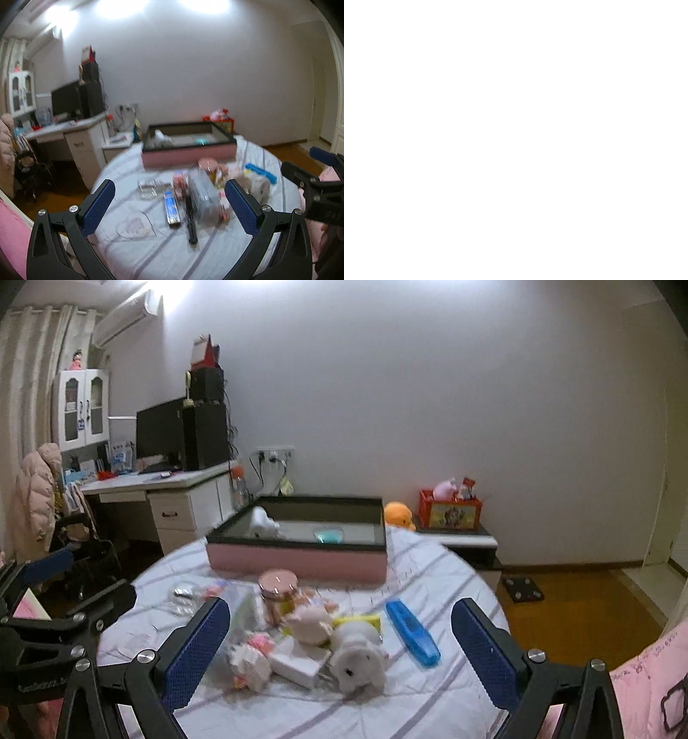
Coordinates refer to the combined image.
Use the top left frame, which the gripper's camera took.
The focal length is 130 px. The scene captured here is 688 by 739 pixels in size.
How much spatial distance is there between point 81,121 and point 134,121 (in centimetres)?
61.6

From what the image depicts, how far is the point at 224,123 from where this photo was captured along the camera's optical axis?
1352mm

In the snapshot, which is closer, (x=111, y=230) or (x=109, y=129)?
(x=111, y=230)

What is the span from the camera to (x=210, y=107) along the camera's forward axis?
1.493 metres

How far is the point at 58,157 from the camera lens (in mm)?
1693

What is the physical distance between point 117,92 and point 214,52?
124.0 cm

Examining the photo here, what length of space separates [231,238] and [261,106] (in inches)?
76.33

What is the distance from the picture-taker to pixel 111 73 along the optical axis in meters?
1.275

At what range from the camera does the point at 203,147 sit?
1.165 ft

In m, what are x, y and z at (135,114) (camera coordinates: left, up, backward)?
(0.383, 0.308, -1.469)

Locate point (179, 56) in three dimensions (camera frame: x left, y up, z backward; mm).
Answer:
(-123, 936, -1252)

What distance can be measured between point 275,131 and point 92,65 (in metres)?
2.705

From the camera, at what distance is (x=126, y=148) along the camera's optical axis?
1.215 m

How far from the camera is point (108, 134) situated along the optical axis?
4.559 ft

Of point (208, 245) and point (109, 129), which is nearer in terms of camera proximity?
point (208, 245)

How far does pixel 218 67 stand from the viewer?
1.304 m

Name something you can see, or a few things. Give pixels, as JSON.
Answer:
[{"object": "round table", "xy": [214, 254]}]

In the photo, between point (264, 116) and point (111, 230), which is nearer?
point (111, 230)
